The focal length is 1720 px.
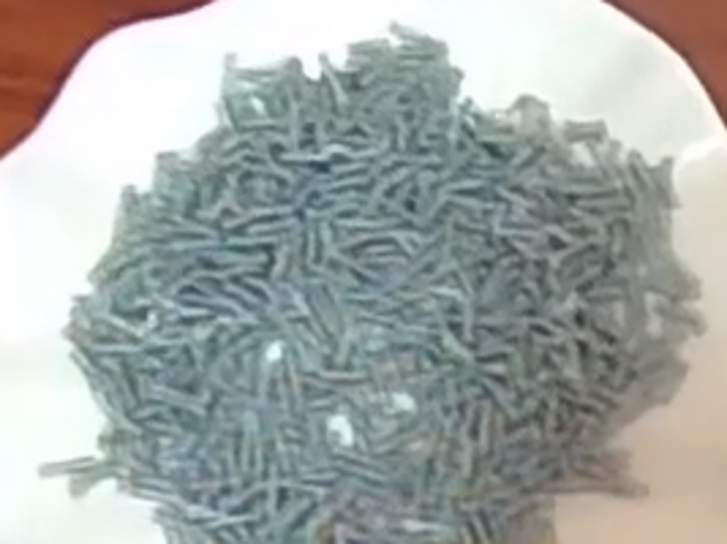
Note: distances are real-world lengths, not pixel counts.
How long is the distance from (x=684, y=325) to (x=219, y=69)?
0.130 m

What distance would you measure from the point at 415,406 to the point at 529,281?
39 mm

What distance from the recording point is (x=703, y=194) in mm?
394

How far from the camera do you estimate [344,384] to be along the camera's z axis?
39.4 cm

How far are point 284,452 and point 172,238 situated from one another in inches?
2.23

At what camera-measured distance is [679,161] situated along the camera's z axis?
15.70 inches

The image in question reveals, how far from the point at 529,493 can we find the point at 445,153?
0.084 m

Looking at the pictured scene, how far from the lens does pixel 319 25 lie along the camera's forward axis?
42.6 centimetres

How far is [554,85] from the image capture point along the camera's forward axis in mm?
412

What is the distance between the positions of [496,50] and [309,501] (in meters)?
0.119

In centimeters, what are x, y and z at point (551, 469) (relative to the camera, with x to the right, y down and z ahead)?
(4.2, 4.4, 37.9)

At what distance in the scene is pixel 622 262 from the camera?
15.50 inches

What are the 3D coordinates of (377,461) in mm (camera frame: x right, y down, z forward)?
(3, 42, 385)

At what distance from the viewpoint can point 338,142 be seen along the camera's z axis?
1.337ft

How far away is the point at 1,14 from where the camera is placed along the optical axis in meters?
0.454

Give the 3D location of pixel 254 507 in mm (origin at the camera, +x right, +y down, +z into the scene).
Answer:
(-24, 52, 381)

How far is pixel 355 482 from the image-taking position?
0.383 metres
